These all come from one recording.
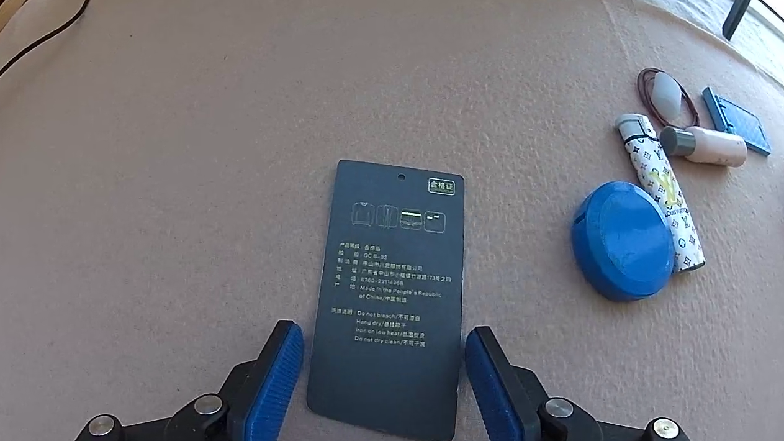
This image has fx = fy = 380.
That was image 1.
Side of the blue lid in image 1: right.
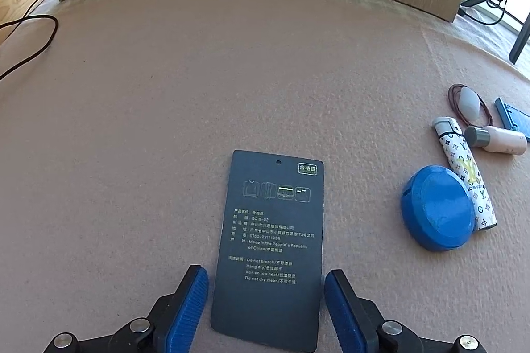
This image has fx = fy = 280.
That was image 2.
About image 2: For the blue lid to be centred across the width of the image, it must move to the left.
